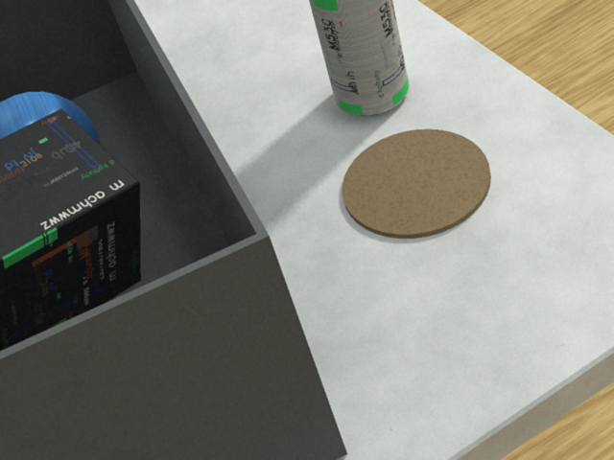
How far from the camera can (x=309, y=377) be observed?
51.6cm

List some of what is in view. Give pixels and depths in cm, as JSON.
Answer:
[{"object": "coaster", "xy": [416, 183], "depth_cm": 68.9}]

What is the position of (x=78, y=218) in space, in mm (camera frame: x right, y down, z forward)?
(-102, -5, 483)

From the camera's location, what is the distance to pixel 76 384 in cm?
46.0

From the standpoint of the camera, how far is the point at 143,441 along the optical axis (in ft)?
1.64

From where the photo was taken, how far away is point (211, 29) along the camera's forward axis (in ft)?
2.84

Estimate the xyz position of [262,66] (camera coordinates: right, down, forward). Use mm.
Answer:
(-34, -123, 816)

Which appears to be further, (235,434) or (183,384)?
(235,434)

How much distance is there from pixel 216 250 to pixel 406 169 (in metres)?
0.13

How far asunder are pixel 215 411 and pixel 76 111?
21.3 centimetres

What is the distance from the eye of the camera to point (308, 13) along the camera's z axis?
850 mm

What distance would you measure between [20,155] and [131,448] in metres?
0.14

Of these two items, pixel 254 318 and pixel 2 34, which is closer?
pixel 254 318

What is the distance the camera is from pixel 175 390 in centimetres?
48.6

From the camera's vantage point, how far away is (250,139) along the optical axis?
2.497 ft

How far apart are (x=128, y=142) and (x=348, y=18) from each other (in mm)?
197

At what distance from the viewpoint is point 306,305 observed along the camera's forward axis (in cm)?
64.5
